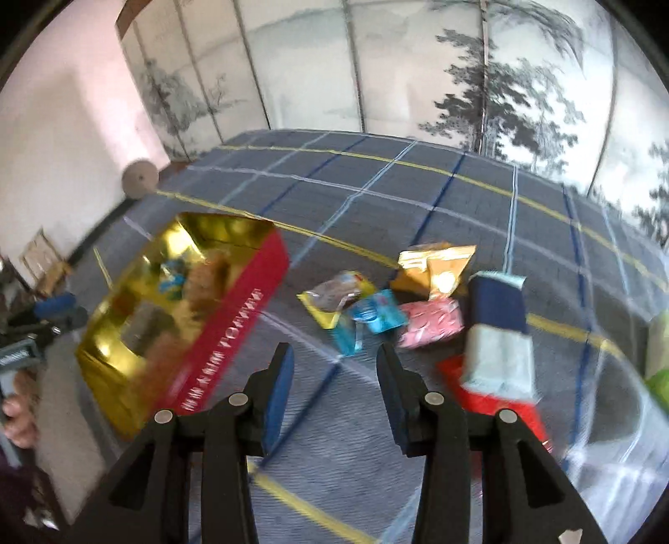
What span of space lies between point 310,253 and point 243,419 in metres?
0.219

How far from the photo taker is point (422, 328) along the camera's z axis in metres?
0.175

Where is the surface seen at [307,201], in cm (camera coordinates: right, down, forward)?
(-3.5, -11.3, 34.0)

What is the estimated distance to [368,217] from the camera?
0.979ft

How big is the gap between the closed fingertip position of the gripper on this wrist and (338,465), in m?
0.087

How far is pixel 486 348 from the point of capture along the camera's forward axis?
15.1cm

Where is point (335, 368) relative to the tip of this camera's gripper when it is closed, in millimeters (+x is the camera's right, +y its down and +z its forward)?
(1, 27, 61)

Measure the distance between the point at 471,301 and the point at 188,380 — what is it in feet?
0.752

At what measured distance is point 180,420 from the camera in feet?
0.213

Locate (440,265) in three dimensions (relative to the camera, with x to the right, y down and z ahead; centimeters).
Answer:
(7.9, -1.4, 17.8)

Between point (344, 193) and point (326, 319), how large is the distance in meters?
0.207

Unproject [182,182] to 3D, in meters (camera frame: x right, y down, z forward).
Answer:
(-0.354, -0.239, 0.498)

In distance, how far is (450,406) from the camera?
67mm

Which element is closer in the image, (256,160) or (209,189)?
(209,189)

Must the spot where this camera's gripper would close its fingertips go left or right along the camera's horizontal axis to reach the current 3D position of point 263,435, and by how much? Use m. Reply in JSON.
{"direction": "left", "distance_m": 0.021}

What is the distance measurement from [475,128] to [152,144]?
316.8 centimetres

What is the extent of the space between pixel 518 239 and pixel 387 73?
846mm

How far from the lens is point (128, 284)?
0.241 metres

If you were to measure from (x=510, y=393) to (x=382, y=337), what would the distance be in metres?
0.110

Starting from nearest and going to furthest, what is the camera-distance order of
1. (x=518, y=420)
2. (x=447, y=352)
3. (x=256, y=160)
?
(x=518, y=420) < (x=447, y=352) < (x=256, y=160)

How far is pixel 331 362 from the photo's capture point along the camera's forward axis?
7.61 inches

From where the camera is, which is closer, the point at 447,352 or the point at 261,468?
the point at 261,468

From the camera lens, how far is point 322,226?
29.9cm

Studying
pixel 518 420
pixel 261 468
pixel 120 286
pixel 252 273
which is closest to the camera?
pixel 518 420

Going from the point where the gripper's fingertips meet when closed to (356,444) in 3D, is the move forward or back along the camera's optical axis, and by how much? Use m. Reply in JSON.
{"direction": "forward", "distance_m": 0.022}

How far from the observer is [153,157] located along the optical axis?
7.259ft

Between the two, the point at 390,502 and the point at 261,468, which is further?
the point at 261,468
